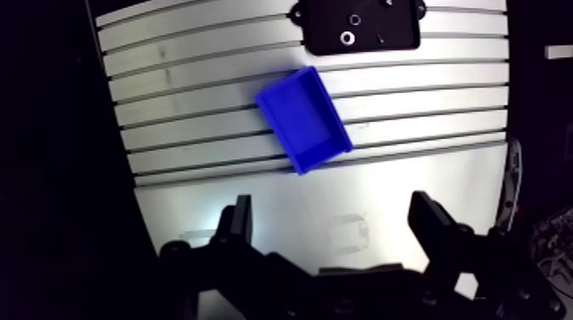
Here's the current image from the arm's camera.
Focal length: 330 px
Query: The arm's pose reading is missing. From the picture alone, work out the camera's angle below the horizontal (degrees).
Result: 70 deg
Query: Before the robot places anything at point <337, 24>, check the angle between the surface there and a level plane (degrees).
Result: 1 deg
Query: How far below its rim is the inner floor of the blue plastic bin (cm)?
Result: 7.0 centimetres
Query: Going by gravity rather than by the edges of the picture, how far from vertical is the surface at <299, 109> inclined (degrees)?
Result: 87 deg
